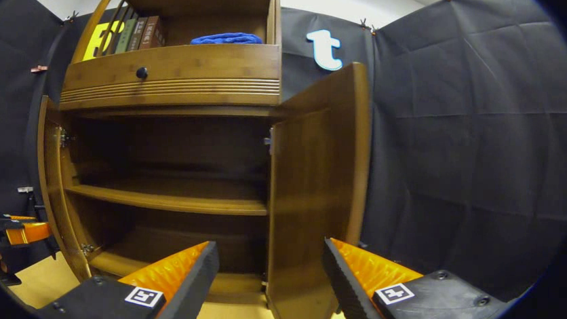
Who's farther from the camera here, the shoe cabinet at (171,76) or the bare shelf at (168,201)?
The bare shelf
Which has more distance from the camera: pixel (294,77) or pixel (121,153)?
Pixel (294,77)
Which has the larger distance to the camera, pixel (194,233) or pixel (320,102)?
Pixel (194,233)
